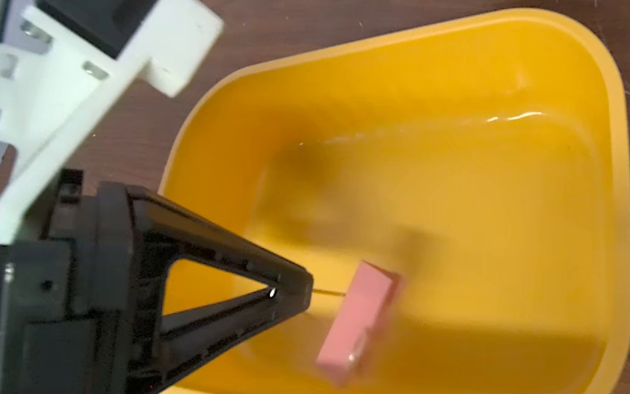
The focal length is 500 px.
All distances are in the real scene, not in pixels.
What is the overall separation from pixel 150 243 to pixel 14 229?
0.129ft

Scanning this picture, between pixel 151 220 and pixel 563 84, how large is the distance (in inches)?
7.18

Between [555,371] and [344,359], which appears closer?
[555,371]

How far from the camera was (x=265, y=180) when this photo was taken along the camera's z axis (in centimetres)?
34.2

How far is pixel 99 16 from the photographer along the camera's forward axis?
0.165 metres

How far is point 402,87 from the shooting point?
26.1 cm

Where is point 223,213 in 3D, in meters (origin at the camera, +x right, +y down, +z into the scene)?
(-0.053, 0.009, 0.324)

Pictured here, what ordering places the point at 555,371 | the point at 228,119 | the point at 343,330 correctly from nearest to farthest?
the point at 555,371
the point at 343,330
the point at 228,119

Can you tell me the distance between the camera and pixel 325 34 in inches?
14.82

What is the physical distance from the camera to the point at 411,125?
0.943 ft

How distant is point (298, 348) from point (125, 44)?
18.4 cm

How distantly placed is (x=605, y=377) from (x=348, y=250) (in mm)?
166

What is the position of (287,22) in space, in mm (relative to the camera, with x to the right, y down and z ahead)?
(-19, -133, 411)

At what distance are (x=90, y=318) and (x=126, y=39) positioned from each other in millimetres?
79

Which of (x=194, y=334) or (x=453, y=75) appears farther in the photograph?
(x=453, y=75)

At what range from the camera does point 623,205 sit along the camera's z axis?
0.507 ft

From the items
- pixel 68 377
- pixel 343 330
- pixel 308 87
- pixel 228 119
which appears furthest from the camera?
pixel 228 119

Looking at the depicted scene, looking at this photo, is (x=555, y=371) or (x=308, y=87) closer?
(x=555, y=371)

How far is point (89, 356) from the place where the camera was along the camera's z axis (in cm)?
15.9

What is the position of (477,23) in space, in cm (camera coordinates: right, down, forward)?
(7.2, -7.1, 20.8)

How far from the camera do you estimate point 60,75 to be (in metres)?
0.172

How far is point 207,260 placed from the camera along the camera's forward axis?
0.202 metres

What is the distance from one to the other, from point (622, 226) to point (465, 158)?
118 millimetres
